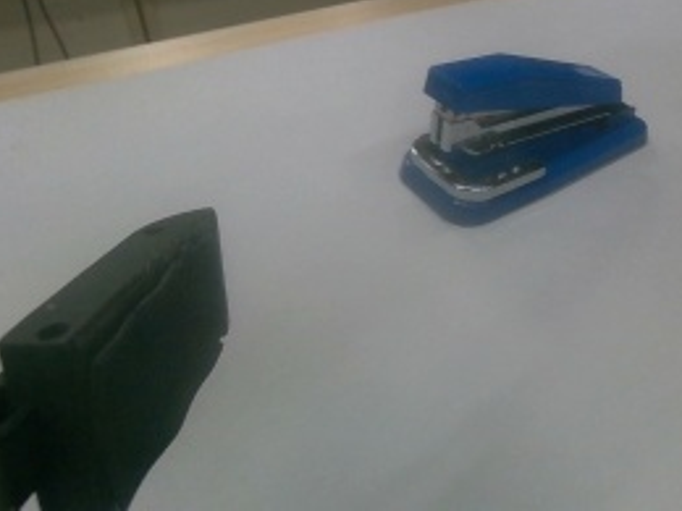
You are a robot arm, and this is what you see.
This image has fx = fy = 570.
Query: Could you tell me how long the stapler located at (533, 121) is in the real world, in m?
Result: Roughly 0.110 m.
